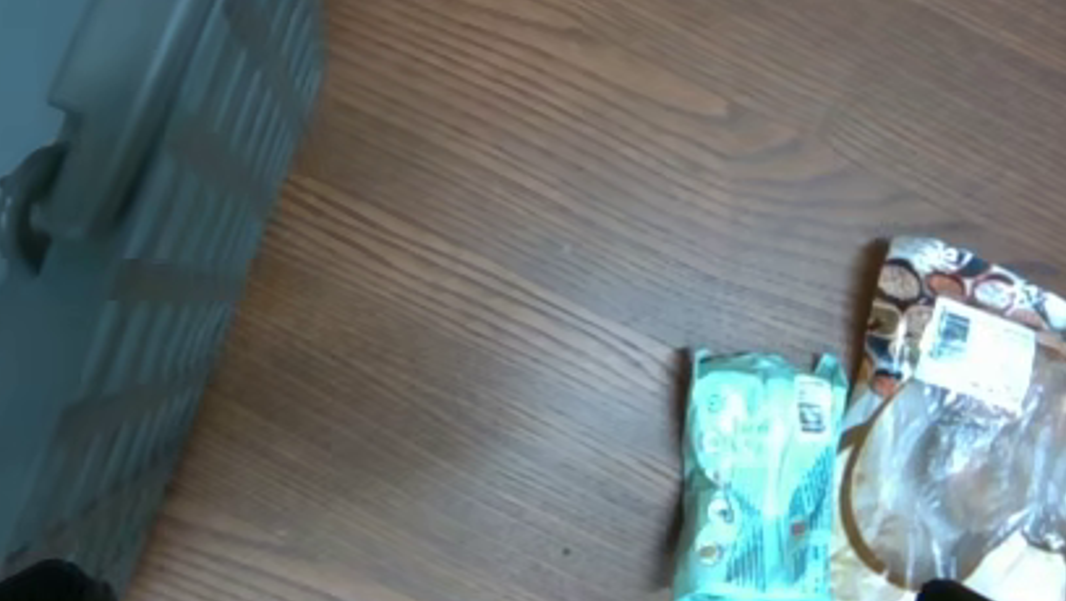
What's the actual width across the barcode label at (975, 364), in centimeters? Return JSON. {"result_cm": 5.1}
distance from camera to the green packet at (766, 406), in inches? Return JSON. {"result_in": 15.4}
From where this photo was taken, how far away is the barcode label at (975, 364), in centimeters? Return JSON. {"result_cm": 38.5}
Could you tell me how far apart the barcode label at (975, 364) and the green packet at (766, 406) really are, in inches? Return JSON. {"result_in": 3.8}
